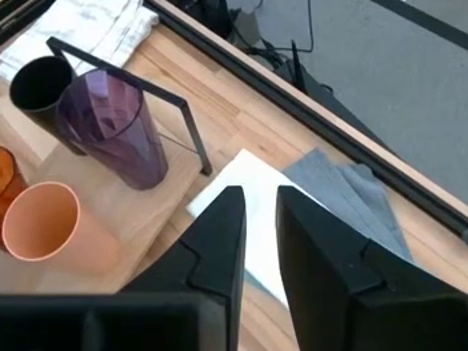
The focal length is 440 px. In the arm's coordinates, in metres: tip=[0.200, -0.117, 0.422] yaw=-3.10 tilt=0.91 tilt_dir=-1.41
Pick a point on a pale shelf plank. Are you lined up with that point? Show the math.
Pale shelf plank: at (151, 210)
Where the gripper would land if lowered vertically: (295, 346)
Gap right in the image ≈ -0.163 m
Gap up in the image ≈ 0.150 m
Image right, in the arm's axes = (cos(yaw), sin(yaw)) = (cos(-3.10), sin(-3.10)) = (-0.999, -0.042)
Image up, in the arm's axes = (-sin(yaw), cos(yaw)) = (0.042, -0.999)
Move = gap right × image right + gap up × image up = -0.163 × (-0.999, -0.042) + 0.150 × (0.042, -0.999) = (0.169, -0.143) m
Target = tip + move = (0.200, -0.117) + (0.169, -0.143) = (0.369, -0.260) m
Length of the move = √(0.169² + (-0.143)²) = 0.221 m
Lined up (within 0.02 m)? 0.221 ≥ 0.02, so no
